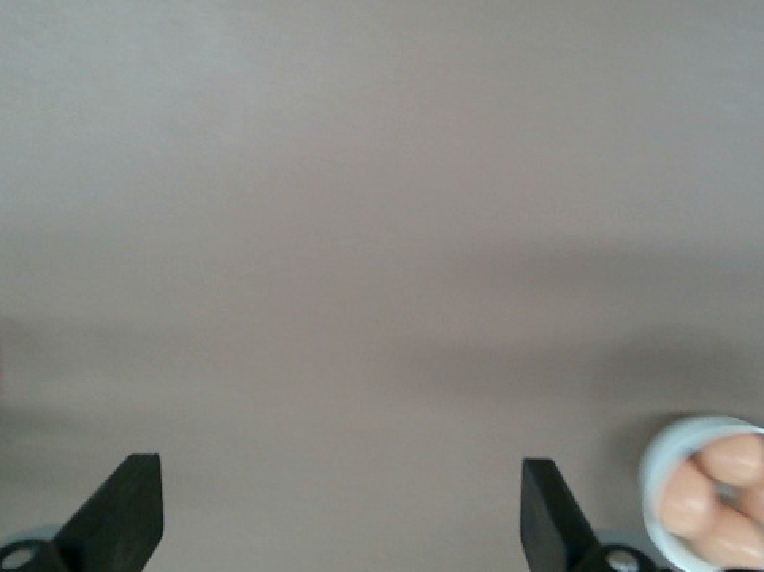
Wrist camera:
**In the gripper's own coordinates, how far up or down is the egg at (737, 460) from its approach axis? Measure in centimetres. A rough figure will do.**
11 centimetres down.

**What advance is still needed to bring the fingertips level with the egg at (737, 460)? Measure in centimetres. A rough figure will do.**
~23 centimetres.

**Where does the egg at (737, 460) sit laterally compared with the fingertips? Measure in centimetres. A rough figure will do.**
25 centimetres to the right.

